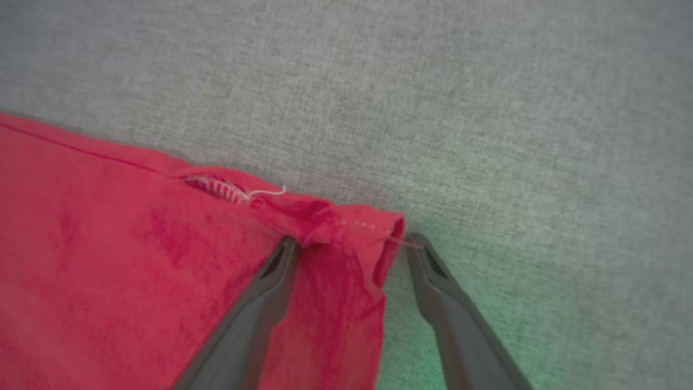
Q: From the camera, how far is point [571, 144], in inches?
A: Point [571, 144] appears at a camera distance of 3.8 inches.
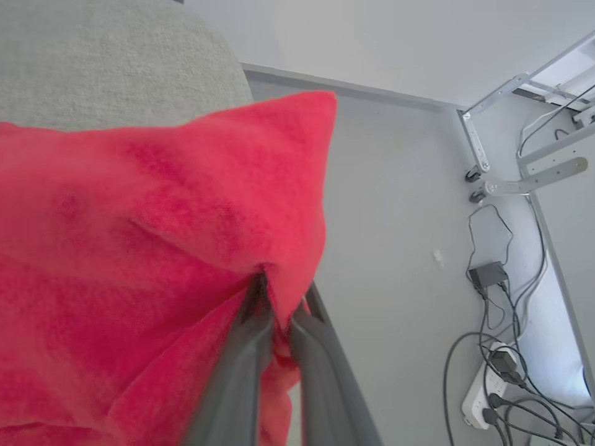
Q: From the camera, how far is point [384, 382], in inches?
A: Point [384, 382] appears at a camera distance of 18.9 inches.
